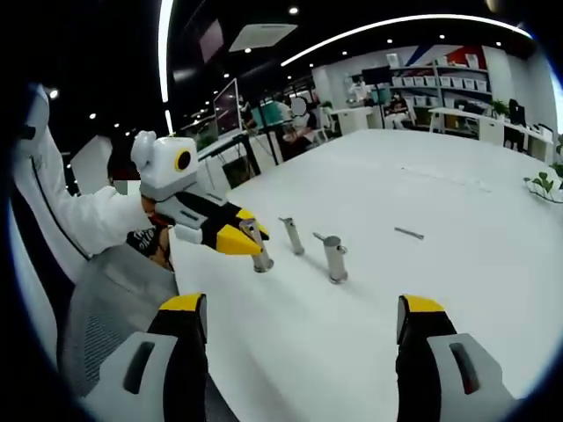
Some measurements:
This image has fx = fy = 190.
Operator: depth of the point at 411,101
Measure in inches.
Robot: Depth: 133.2 inches.
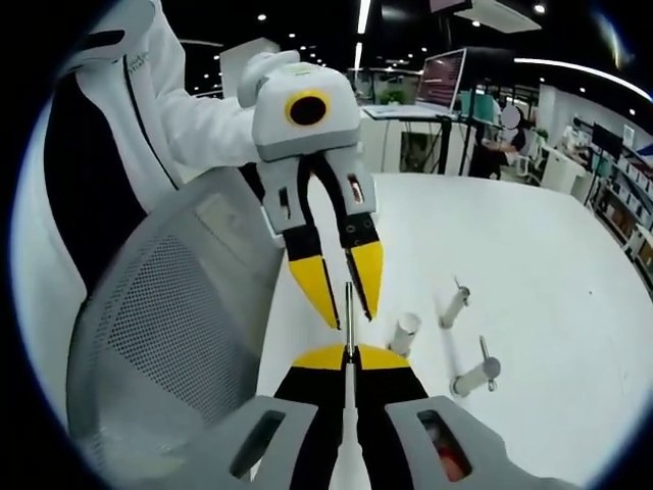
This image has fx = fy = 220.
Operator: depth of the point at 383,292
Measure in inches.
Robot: Depth: 10.6 inches.
